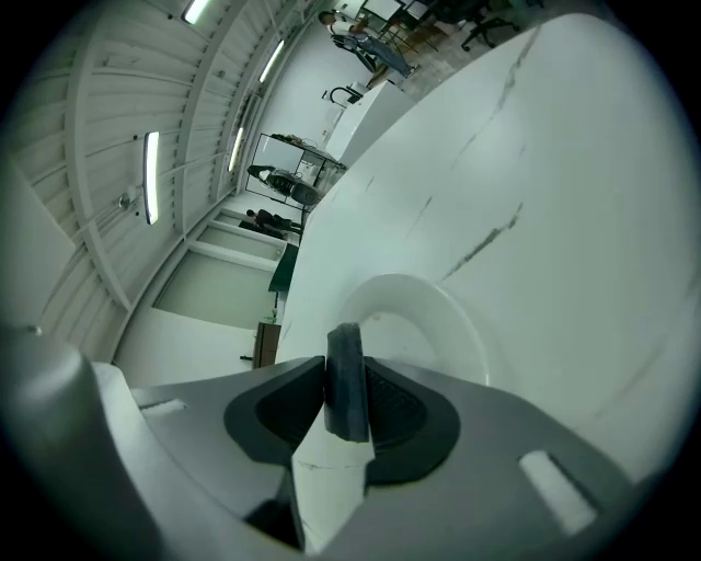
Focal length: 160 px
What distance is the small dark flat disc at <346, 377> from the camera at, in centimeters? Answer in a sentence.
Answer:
Relative to the camera, the small dark flat disc at <346, 377> sits at a depth of 8.0 centimeters.
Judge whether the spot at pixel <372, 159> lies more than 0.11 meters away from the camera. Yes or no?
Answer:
yes
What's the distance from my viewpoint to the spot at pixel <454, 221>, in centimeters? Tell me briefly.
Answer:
The depth of the spot at pixel <454, 221> is 9.8 centimeters.
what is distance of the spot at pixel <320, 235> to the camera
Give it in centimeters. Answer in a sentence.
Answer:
The spot at pixel <320, 235> lies at roughly 37.4 centimeters from the camera.
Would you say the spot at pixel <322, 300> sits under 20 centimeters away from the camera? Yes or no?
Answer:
no
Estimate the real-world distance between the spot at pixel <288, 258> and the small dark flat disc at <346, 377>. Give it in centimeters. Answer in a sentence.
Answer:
The real-world distance between the spot at pixel <288, 258> and the small dark flat disc at <346, 377> is approximately 334.7 centimeters.
